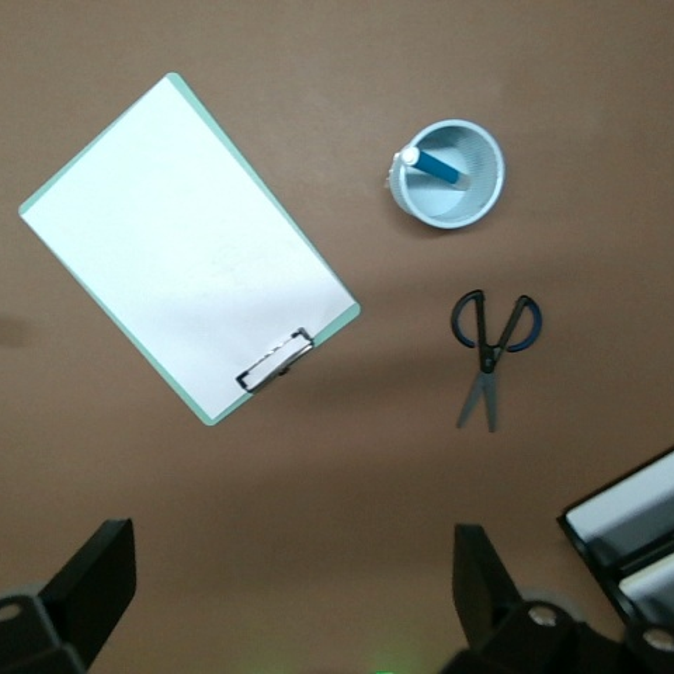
The sideways correction needed to align the end effector with the blue marker is seventy-eight millimetres right.
In this camera frame, the fingers aim at the blue marker once they move up.
The blue marker lies at roughly four hundred forty-six millimetres from the camera.
